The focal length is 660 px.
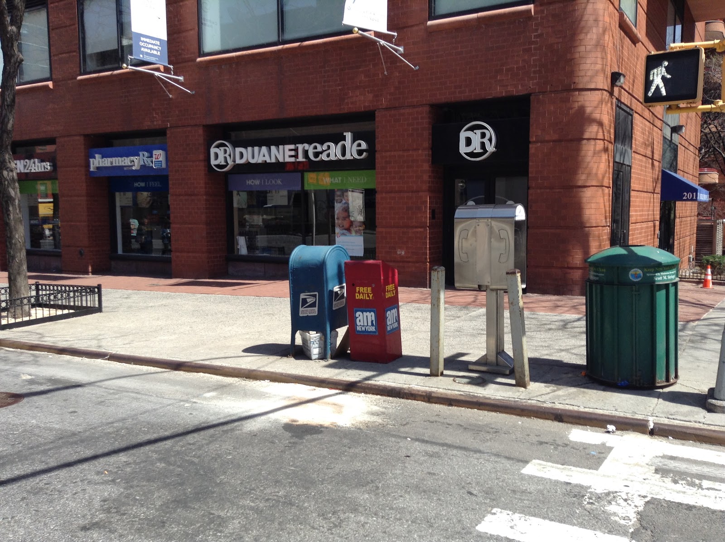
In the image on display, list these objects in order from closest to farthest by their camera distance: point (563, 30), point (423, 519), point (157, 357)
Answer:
point (423, 519), point (157, 357), point (563, 30)

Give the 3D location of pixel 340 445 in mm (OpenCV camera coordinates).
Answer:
(-185, 1437, 5461)

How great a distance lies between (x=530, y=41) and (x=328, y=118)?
16.0 feet

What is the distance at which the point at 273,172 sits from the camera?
16.0m

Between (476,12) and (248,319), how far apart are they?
7.23m

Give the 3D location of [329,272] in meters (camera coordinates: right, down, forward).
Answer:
(-0.39, 0.02, 7.89)

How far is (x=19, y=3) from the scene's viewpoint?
468 inches

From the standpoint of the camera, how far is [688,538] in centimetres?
386

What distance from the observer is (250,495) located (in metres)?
4.49

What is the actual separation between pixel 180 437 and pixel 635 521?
363 cm

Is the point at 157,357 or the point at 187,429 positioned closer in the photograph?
the point at 187,429

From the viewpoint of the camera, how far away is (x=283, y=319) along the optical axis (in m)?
10.9

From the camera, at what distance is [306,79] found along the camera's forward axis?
48.1 feet

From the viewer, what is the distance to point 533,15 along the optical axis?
12.0m

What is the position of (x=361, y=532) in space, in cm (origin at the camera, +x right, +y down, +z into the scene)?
(-1, 156, 396)

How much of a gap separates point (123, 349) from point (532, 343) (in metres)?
5.54

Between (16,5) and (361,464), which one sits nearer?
(361,464)

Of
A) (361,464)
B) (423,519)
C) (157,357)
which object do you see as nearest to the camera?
(423,519)

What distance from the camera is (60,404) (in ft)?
22.3

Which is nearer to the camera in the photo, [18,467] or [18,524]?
[18,524]

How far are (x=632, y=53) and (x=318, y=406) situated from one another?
1131cm

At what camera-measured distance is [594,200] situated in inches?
471

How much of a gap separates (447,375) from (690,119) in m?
19.7
